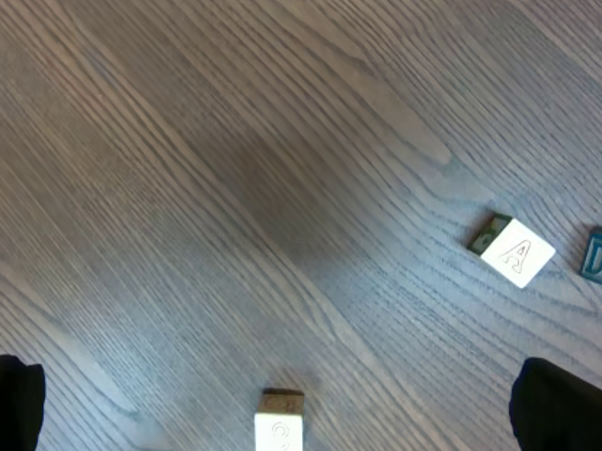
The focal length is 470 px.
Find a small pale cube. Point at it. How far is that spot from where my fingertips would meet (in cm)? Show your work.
Where the fingertips would meet: at (253, 386), depth ≈ 9.5 cm
Small pale cube: at (278, 418), depth ≈ 30.3 cm
Ahead = object depth - fingertip depth = 30.3 - 9.5 = 20.8 cm
Right of the fingertips ≈ 1.4 cm
Down from the fingertips ≈ 9.4 cm
Distance = √(ahead² + right² + down²) = √(20.8² + 1.4² + 9.4²) = 22.9 cm
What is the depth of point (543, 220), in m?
0.298
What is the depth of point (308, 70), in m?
0.311
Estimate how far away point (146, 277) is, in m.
0.340
